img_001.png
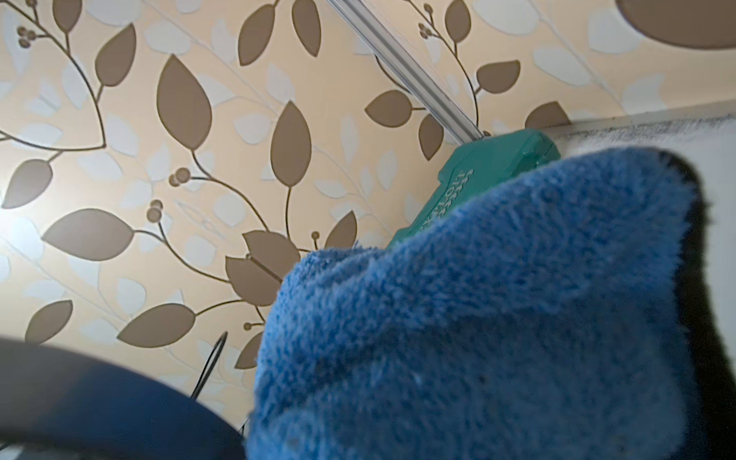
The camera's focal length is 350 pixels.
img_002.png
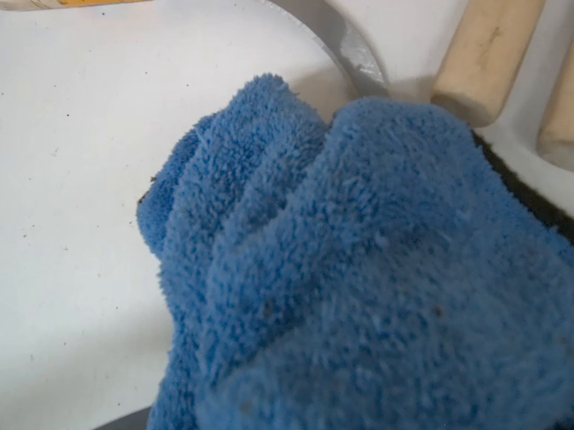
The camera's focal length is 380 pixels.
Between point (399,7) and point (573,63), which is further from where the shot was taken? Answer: point (399,7)
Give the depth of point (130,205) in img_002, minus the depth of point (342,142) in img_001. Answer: -52.0 cm
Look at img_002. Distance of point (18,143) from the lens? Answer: 22.6 cm
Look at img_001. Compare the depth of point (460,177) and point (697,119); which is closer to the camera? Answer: point (697,119)
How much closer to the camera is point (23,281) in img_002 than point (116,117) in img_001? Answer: 40.1 cm
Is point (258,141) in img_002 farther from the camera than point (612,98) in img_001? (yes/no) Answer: no
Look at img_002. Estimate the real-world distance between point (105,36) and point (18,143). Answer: 7.9 cm
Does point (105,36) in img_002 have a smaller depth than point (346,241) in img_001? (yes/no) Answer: yes
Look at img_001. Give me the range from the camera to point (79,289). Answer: 62.7 cm
